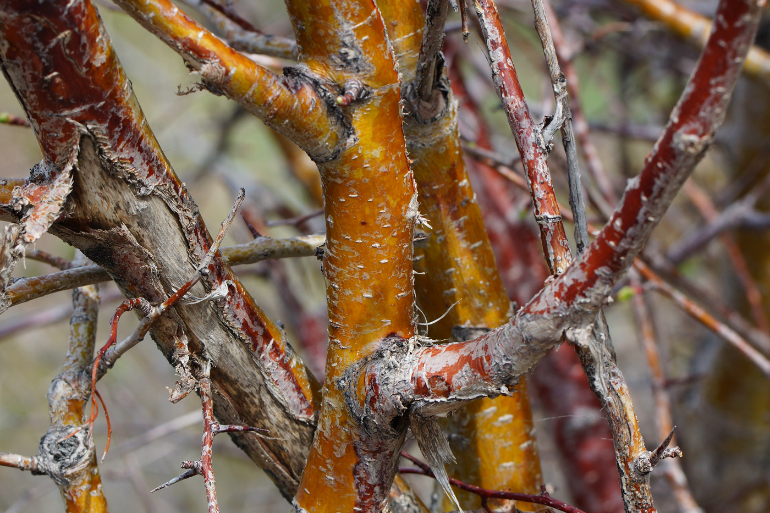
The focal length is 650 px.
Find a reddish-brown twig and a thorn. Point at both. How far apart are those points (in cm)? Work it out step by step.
Reddish-brown twig: pixel (146, 323), depth ≈ 24.9 cm
Thorn: pixel (178, 478), depth ≈ 26.8 cm
Difference in the image plane ≈ 6.7 cm
Depth difference = 26.8 - 24.9 = 1.9 cm
Distance = √(difference in the image plane² + depth difference²) = √(6.7² + 1.9²) = 7.0 cm
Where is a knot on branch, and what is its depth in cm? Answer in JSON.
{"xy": [381, 385], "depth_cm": 25.8}
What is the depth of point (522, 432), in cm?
35.0
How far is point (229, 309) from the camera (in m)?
0.270
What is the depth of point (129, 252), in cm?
24.6
